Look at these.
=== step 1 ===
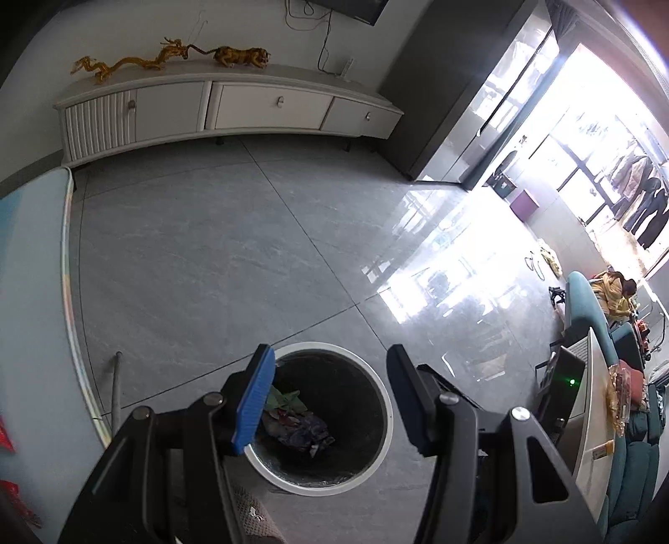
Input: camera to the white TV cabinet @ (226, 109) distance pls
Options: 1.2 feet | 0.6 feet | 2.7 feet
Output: 2.7 feet
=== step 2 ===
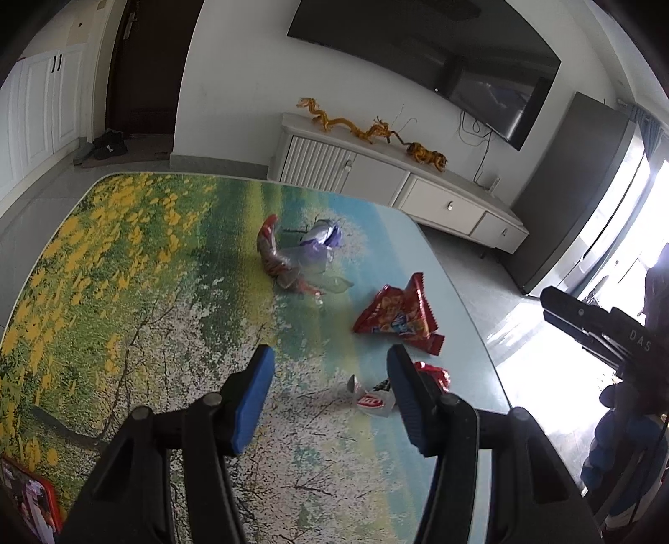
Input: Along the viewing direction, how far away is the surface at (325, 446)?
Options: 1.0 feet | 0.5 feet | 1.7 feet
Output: 0.5 feet
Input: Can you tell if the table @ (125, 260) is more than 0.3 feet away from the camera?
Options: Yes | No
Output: Yes
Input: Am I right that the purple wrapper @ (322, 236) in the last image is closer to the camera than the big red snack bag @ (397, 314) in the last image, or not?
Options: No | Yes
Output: No
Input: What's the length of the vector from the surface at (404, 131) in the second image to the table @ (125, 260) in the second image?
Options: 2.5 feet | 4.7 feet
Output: 4.7 feet
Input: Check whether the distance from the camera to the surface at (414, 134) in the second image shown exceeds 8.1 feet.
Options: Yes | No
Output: No
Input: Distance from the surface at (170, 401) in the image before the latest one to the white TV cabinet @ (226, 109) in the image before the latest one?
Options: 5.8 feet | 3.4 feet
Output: 3.4 feet
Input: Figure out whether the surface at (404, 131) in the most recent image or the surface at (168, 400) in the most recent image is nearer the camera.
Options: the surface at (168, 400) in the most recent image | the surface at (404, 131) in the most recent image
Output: the surface at (168, 400) in the most recent image
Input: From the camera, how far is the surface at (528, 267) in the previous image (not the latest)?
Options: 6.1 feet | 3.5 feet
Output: 6.1 feet
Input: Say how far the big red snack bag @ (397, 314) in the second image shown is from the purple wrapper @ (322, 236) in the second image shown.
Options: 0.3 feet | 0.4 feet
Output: 0.4 feet
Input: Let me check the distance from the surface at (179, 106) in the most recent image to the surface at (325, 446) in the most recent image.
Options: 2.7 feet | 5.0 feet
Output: 5.0 feet
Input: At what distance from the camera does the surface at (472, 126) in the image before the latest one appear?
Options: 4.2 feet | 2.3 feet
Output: 4.2 feet
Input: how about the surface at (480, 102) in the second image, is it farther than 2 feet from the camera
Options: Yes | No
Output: Yes
